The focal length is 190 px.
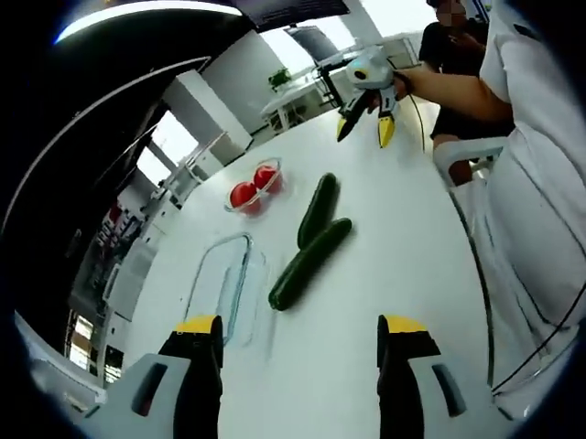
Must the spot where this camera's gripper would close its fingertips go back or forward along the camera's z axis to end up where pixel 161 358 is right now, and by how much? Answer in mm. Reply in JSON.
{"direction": "back", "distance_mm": 76}

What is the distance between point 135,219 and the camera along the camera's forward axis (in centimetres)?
460.9

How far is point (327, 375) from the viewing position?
0.162 metres

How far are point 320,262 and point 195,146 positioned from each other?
18.932 feet

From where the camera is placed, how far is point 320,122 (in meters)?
0.621

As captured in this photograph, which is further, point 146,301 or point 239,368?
point 146,301

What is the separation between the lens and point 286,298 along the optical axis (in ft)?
0.766

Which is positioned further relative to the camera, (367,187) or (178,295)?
(178,295)

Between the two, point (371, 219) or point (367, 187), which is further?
point (367, 187)

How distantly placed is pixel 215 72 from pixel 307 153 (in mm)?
5040

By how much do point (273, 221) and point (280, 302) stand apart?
0.192 meters

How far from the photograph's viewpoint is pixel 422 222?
0.212m

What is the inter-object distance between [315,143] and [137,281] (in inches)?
44.20

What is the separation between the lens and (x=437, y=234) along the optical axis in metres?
0.191

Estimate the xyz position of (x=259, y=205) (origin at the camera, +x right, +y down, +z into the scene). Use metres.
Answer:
(-0.094, -0.040, 0.450)

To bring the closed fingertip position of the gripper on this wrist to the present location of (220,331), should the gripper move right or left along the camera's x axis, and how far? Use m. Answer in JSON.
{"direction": "left", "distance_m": 0.041}

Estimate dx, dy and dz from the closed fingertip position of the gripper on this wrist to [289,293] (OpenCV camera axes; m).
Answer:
(-0.009, 0.040, 0.112)

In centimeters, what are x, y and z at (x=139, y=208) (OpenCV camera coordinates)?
(-517.8, -43.1, 468.5)

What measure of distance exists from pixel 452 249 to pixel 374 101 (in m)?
0.325

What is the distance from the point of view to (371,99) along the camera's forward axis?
319 millimetres

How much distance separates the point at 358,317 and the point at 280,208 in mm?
275

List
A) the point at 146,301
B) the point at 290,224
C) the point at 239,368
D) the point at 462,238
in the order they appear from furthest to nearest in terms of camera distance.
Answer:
the point at 146,301 → the point at 290,224 → the point at 239,368 → the point at 462,238

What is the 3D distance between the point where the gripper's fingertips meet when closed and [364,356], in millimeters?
118

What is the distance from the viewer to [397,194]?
10.29 inches

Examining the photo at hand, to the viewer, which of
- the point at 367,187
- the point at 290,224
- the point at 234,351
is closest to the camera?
the point at 234,351

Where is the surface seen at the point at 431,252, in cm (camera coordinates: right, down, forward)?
(15.3, 3.5, 18.4)

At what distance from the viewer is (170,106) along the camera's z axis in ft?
10.399
